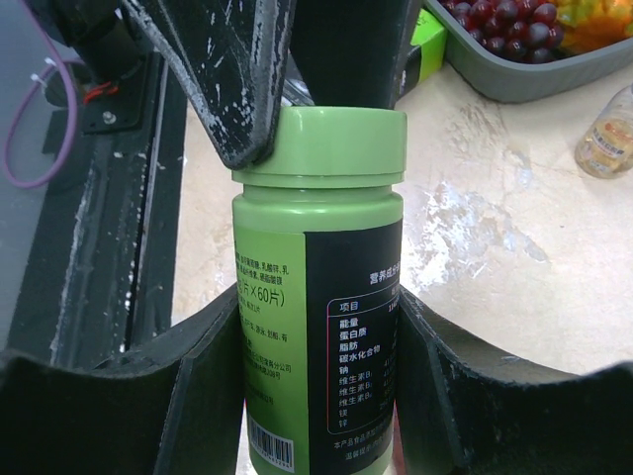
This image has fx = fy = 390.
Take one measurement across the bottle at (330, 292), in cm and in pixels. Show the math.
True size ≈ 4.5 cm
Opposite edges: (238, 288), (398, 295)
Apparent size = √((398 - 238)² + (295 - 288)²) = 160 px
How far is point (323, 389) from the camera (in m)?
0.102
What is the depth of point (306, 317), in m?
0.097
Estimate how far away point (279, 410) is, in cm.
10.7
